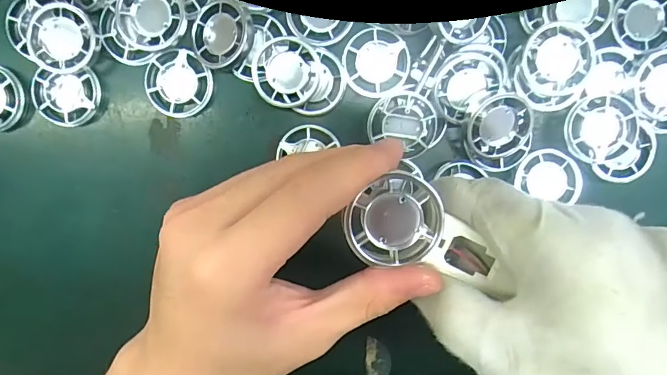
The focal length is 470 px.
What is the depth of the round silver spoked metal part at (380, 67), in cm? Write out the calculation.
Edges: (375, 27), (375, 98)
Real span ≈ 4.1 cm
Span in the image = 98 - 27 = 71 px
Distance = focal length × real span / span in the image = 470 × 4.1 / 71 = 27.1 cm
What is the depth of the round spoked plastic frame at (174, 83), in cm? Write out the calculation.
Edges: (143, 83), (213, 83)
Real span ≈ 4.2 cm
Span in the image = 213 - 143 = 70 px
Distance = focal length × real span / span in the image = 470 × 4.2 / 70 = 28.2 cm
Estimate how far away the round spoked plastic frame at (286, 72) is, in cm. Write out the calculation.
Edges: (286, 36), (286, 108)
Real span ≈ 4.1 cm
Span in the image = 108 - 36 = 72 px
Distance = focal length × real span / span in the image = 470 × 4.1 / 72 = 26.8 cm
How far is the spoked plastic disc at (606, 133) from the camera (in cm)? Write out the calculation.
Edges: (563, 128), (638, 128)
Real span ≈ 4.3 cm
Span in the image = 638 - 563 = 75 px
Distance = focal length × real span / span in the image = 470 × 4.3 / 75 = 26.9 cm
